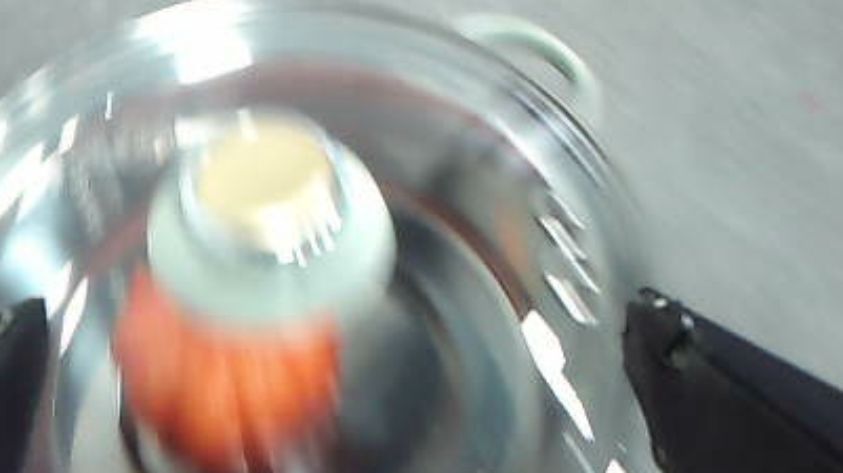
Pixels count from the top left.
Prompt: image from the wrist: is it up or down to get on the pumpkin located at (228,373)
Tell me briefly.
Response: In the picture, down.

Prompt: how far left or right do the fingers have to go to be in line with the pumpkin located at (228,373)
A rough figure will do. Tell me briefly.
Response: 36 mm left to line up with the pumpkin located at (228,373).

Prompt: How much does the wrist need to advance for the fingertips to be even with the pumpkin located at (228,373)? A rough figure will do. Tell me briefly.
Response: 144 mm in the pointing direction.

